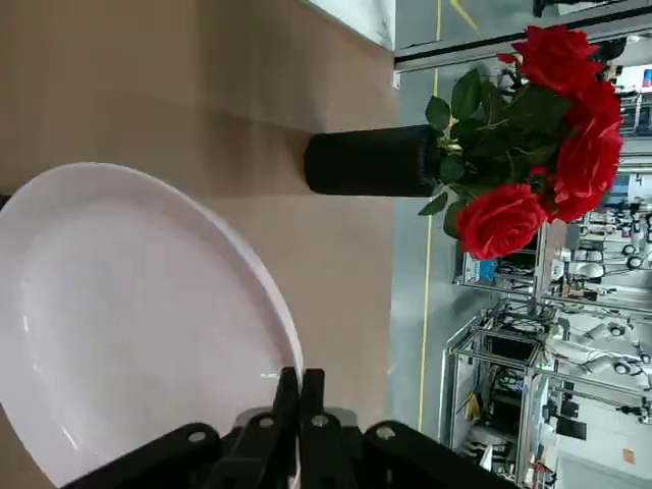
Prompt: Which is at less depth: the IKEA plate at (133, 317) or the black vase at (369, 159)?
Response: The IKEA plate.

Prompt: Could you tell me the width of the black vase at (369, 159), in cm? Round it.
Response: Approx. 9 centimetres.

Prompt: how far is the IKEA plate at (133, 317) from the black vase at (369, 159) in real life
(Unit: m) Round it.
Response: Approx. 0.41 metres.

